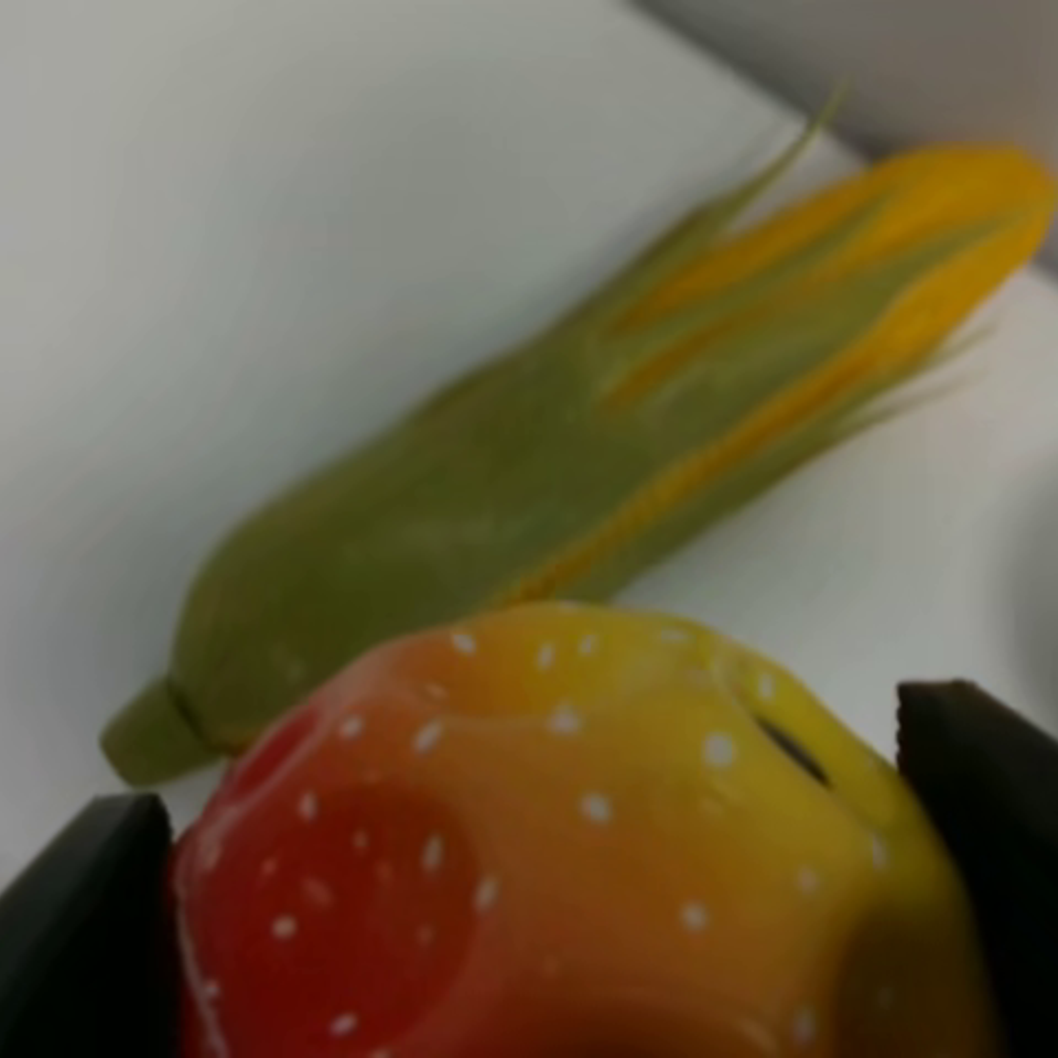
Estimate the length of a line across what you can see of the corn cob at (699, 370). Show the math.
Real span ~ 21.2 cm
Endpoints: (119, 776), (1015, 150)
Apparent span = sqrt((1015 - 119)**2 + (776 - 150)**2) = 1093 px
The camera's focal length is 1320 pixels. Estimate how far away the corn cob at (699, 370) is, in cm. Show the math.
Depth = focal length * real span / apparent span = 1320 * 21.2 / 1093 = 25.6 cm
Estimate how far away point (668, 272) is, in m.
0.27
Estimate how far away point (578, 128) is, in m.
0.29
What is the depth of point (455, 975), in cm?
8.2
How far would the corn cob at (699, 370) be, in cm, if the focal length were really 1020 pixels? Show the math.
Depth = focal length * real span / apparent span = 1020 * 21.2 / 1093 = 19.8 cm
